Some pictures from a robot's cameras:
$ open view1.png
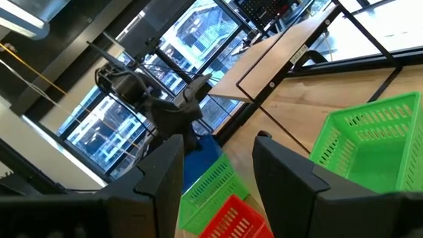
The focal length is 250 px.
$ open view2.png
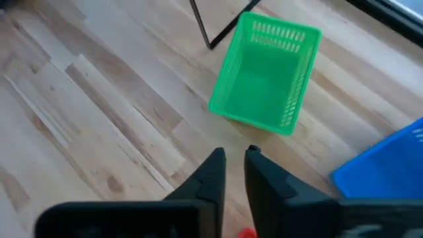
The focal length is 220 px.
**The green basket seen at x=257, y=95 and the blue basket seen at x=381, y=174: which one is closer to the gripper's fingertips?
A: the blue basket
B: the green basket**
B

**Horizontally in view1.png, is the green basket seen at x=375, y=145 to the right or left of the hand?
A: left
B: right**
B

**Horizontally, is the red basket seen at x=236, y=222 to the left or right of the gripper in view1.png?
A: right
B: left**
A

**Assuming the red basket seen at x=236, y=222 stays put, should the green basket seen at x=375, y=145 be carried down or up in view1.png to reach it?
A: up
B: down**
B

